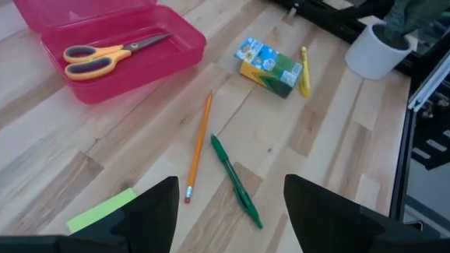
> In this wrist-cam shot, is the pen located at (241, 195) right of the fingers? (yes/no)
Yes.
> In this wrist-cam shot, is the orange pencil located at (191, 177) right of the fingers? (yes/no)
No.
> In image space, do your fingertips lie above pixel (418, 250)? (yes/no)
Yes.
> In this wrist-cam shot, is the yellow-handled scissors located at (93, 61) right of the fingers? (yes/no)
No.
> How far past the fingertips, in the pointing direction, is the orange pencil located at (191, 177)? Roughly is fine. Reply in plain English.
Along where the gripper points, the separation between its tips and the orange pencil located at (191, 177) is 20 centimeters.
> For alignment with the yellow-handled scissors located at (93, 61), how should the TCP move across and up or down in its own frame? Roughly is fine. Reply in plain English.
To line the gripper up with the yellow-handled scissors located at (93, 61) in its own frame, it should move 19 centimeters to the left and 4 centimeters up.
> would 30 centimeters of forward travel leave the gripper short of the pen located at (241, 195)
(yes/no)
No.
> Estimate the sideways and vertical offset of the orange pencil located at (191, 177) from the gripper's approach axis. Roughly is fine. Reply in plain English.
To center the orange pencil located at (191, 177) on the tool axis, the gripper moves 3 centimeters to the left and 10 centimeters down.
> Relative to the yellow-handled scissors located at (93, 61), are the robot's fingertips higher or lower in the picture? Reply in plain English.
The robot's fingertips are lower in the picture.
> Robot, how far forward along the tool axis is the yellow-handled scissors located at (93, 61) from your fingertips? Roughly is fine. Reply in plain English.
Along where the gripper points, the separation between its tips and the yellow-handled scissors located at (93, 61) is 31 centimeters.
